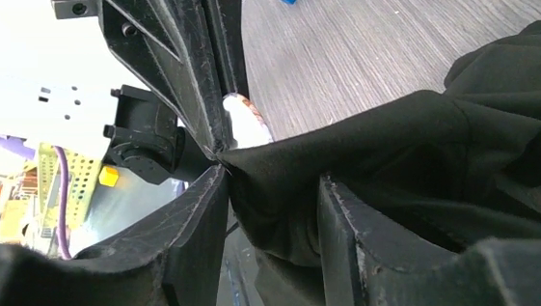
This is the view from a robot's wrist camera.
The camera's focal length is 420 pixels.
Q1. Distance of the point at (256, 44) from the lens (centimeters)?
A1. 55.7

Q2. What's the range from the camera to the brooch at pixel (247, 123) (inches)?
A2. 5.5

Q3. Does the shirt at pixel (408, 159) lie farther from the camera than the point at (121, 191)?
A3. No

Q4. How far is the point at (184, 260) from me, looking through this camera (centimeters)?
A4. 8.2

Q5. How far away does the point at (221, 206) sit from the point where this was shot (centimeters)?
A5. 12.9

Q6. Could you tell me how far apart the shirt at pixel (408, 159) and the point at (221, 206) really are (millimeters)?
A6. 68

